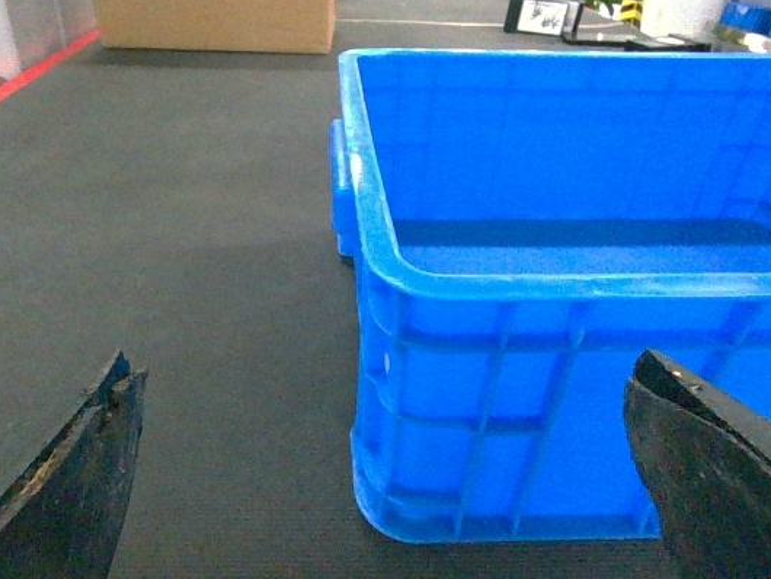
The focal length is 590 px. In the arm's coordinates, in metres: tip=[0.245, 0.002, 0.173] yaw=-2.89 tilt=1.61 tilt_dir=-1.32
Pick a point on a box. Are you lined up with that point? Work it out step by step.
Box: at (540, 434)
Spot straight below the gripper: below the image
Gap right in the image ~ 0.080 m
Gap up in the image ~ 0.106 m
Image right, in the arm's axes = (cos(yaw), sin(yaw)) = (cos(-2.89), sin(-2.89)) = (-0.969, -0.249)
Image up, in the arm's axes = (-sin(yaw), cos(yaw)) = (0.249, -0.969)
Move = gap right * image right + gap up * image up = 0.080 * (-0.969, -0.249) + 0.106 * (0.249, -0.969) = (-0.051, -0.123) m
Target = tip + move = (0.245, 0.002) + (-0.051, -0.123) = (0.194, -0.121) m
Length of the move = sqrt((-0.051)**2 + (-0.123)**2) = 0.133 m
Lined up (within 0.02 m)? 0.133 >= 0.02, so no
